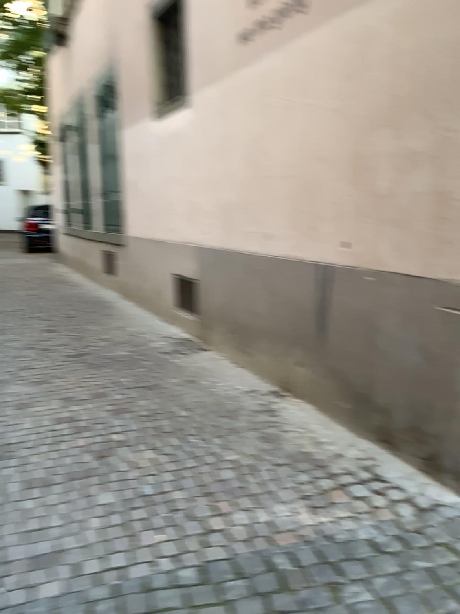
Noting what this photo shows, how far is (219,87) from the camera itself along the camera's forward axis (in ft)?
15.0

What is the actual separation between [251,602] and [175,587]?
0.90ft

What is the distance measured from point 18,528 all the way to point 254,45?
3.23 meters

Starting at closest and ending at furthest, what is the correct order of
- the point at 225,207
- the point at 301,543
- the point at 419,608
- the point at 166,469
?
1. the point at 419,608
2. the point at 301,543
3. the point at 166,469
4. the point at 225,207

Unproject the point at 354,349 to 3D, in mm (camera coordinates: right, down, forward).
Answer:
(668, 226, 3344)

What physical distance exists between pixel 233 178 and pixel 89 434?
2.03 meters

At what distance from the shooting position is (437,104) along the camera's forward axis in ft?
8.74

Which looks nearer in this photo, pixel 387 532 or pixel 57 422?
pixel 387 532

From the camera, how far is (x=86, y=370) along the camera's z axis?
15.5 ft

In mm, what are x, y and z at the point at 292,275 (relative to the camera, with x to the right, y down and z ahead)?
(389, -194, 3865)

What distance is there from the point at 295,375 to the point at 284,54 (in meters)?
1.99

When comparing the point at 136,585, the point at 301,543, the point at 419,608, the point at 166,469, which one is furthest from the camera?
the point at 166,469

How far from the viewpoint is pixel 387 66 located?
2.99m

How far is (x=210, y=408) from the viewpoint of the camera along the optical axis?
3914 mm

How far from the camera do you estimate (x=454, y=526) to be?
2.43 m

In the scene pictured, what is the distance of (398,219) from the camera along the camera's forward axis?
2.94 m

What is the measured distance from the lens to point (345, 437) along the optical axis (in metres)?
3.36

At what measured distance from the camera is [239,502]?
271cm

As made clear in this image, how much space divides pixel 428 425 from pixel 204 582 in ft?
4.42

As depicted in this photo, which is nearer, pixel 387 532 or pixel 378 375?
pixel 387 532

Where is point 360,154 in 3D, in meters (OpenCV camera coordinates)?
(0.67, -0.78, 3.22)

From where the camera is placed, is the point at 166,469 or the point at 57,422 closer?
the point at 166,469

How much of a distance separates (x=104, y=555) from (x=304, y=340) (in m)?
1.99
